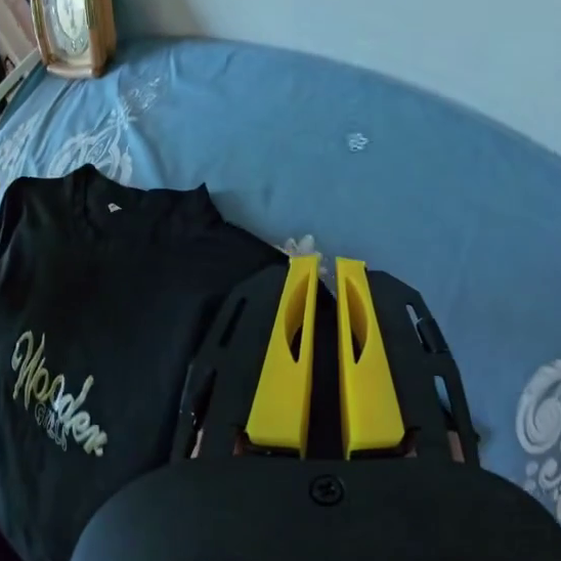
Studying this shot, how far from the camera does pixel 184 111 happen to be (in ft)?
1.39

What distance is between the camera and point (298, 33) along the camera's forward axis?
0.38m

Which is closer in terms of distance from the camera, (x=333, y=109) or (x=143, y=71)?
(x=333, y=109)

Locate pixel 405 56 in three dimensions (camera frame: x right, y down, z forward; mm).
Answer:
(178, -343, 326)

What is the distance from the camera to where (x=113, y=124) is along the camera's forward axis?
0.46m

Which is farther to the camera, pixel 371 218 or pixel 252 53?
pixel 252 53

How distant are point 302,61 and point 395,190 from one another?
305mm

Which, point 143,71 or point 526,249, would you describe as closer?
point 526,249

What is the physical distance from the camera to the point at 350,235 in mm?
314

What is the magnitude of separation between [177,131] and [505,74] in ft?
1.65

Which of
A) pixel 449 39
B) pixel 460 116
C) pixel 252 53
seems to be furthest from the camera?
pixel 252 53

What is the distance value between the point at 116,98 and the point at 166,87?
13.2 centimetres

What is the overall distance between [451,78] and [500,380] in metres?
0.43

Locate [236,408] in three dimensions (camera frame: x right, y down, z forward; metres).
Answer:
(-0.011, 0.032, 0.067)

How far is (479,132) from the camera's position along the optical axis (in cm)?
31.7

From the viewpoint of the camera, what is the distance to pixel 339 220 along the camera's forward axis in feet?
1.05

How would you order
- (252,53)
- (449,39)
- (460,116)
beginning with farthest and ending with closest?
(252,53)
(460,116)
(449,39)

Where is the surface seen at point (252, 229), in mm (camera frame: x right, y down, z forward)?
(-35, -60, 340)

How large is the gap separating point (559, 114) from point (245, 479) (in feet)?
1.73

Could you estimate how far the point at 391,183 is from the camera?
321mm

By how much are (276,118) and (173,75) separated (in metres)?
0.28

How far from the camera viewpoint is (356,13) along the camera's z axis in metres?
0.30

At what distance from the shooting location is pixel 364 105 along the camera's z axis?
36.0 cm
